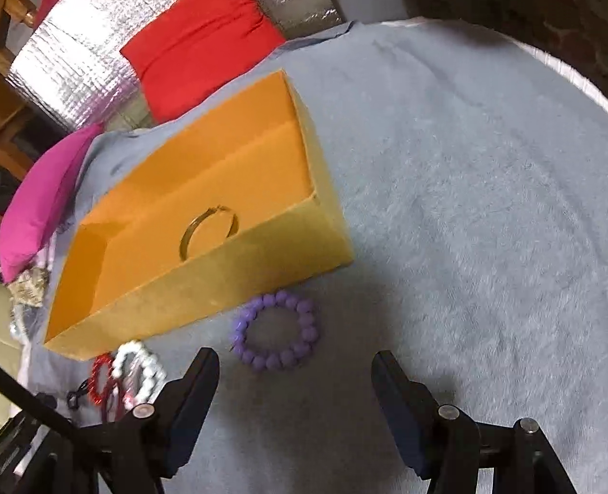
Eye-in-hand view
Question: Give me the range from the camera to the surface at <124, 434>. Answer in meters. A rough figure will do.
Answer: 0.05 m

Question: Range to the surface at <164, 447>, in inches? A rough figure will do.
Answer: 2 in

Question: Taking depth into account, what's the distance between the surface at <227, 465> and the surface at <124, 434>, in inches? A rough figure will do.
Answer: 5 in

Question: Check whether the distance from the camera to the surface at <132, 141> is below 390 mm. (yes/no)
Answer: No

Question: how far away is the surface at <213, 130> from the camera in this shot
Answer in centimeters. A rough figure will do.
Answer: 29 cm

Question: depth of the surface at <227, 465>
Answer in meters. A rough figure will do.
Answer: 0.14 m

